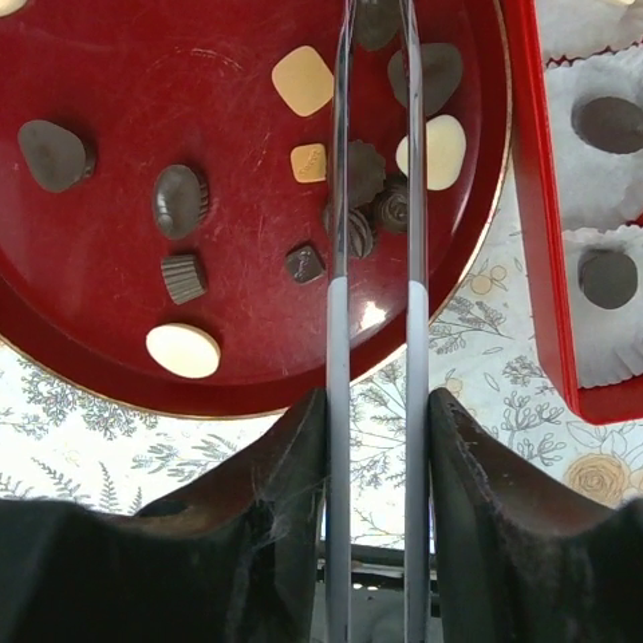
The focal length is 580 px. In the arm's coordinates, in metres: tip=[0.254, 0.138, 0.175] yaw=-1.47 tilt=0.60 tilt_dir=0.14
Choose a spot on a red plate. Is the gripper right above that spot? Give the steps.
Red plate: at (144, 73)
Going straight down, the gripper lands at: (388, 278)
Error right in the image ≈ -0.120 m
Error up in the image ≈ 0.103 m
Image right, in the arm's axes = (cos(yaw), sin(yaw)) = (cos(-1.47), sin(-1.47)) = (0.101, -0.995)
Image up, in the arm's axes = (-sin(yaw), cos(yaw)) = (0.995, 0.101)
Move = error right · image right + error up · image up = -0.120 · (0.101, -0.995) + 0.103 · (0.995, 0.101) = (0.090, 0.130) m
Goal = tip + move = (0.254, 0.138) + (0.090, 0.130) = (0.344, 0.268) m
Length of the move = √(0.090² + 0.130²) = 0.158 m
Lined up (within 0.02 m)? 0.158 ≥ 0.02, so no
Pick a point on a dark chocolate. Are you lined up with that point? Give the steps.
Dark chocolate: at (610, 119)
Going straight down, the gripper lands at: (388, 278)
Error right in the image ≈ 0.104 m
Error up in the image ≈ 0.079 m
Image right, in the arm's axes = (cos(yaw), sin(yaw)) = (cos(-1.47), sin(-1.47)) = (0.101, -0.995)
Image up, in the arm's axes = (-sin(yaw), cos(yaw)) = (0.995, 0.101)
Move = error right · image right + error up · image up = 0.104 · (0.101, -0.995) + 0.079 · (0.995, 0.101) = (0.089, -0.096) m
Goal = tip + move = (0.254, 0.138) + (0.089, -0.096) = (0.343, 0.042) m
Length of the move = √(0.089² + (-0.096)²) = 0.131 m
Lined up (within 0.02 m)? 0.131 ≥ 0.02, so no
